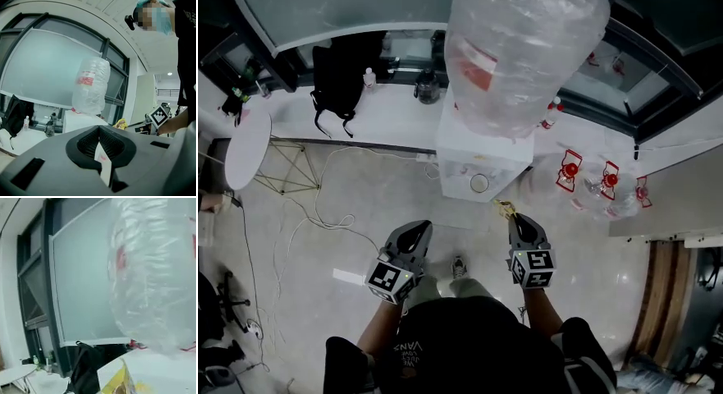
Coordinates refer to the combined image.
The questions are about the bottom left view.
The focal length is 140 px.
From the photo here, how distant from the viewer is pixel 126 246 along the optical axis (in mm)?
346

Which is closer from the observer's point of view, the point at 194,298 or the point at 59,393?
the point at 194,298

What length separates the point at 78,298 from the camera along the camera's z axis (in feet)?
4.94

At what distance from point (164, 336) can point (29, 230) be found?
2966 mm

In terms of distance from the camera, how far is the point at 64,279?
1679 millimetres

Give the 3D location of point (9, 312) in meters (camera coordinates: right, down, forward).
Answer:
(-1.468, 0.179, 2.336)

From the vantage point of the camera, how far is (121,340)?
1.12 metres

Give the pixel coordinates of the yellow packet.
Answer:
(121,388)

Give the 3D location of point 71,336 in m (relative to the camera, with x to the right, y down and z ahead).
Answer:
(-0.309, 0.439, 1.599)

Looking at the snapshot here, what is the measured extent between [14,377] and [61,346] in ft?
2.20

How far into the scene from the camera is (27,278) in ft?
7.88

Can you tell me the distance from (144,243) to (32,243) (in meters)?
2.59

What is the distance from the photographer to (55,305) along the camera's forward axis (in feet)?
5.82

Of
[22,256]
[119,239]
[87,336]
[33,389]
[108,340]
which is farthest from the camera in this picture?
[22,256]

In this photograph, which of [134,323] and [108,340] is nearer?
[134,323]

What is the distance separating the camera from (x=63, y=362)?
5.410 ft

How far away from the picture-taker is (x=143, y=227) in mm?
318

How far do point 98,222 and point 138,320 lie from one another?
1317mm
